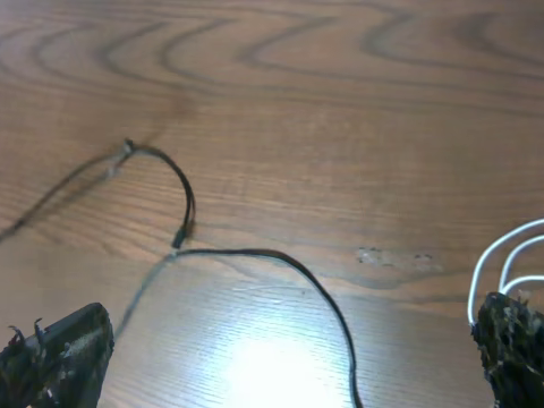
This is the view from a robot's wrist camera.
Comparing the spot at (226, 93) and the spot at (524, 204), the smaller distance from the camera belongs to the spot at (524, 204).
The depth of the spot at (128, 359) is 0.45 m.
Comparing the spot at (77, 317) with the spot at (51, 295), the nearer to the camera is the spot at (77, 317).
